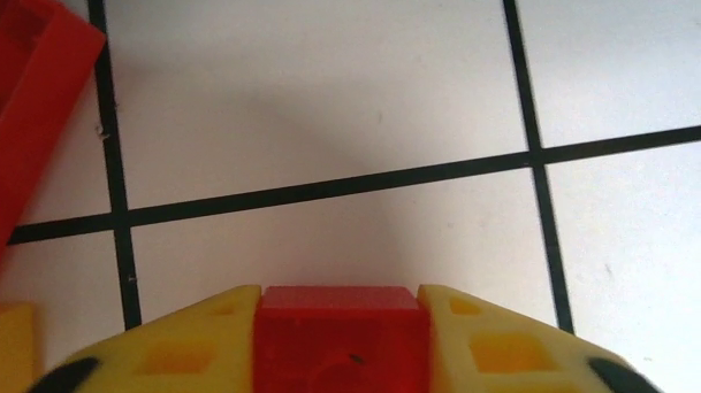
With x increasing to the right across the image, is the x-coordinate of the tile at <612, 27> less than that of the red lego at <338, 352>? no
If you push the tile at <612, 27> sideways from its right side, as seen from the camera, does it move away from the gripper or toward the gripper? toward the gripper
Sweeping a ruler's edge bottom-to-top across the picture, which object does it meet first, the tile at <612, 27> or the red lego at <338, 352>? the red lego
